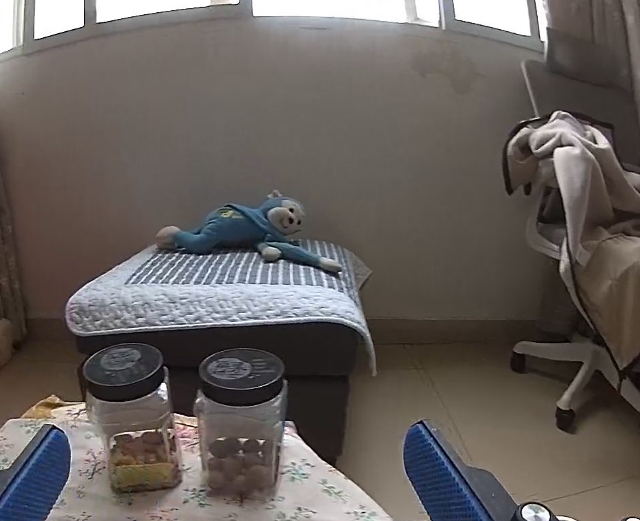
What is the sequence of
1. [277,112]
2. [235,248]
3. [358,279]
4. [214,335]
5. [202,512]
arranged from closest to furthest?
[202,512]
[214,335]
[235,248]
[358,279]
[277,112]

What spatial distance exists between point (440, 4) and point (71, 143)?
1.288 meters

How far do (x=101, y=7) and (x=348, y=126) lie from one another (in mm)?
911

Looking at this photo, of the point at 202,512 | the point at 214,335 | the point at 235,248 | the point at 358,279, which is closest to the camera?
the point at 202,512

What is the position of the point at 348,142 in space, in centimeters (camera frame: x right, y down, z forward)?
(9.6, -35.8, 124.4)

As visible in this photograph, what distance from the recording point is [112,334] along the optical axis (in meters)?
0.690

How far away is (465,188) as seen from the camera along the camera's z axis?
131.3 centimetres

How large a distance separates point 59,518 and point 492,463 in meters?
0.891

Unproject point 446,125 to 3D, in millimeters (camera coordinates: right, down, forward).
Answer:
(415, -433, 1256)

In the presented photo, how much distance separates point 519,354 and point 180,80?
1.378 m

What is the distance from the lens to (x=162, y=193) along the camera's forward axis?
4.023ft

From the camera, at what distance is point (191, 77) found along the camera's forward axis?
1145mm

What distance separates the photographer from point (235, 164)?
122.7 cm

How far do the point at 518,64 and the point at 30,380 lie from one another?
1923 millimetres

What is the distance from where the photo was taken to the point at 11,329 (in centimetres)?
113.9

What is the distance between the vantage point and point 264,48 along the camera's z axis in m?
1.146

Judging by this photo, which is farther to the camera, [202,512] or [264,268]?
[264,268]

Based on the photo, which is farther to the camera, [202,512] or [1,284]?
[1,284]

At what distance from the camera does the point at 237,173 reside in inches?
48.64

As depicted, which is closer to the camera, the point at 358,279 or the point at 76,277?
the point at 358,279

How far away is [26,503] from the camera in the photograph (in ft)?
0.217

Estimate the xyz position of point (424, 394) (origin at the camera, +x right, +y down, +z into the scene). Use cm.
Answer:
(30.9, 36.8, 112.5)

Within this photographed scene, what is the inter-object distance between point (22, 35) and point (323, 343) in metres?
1.397
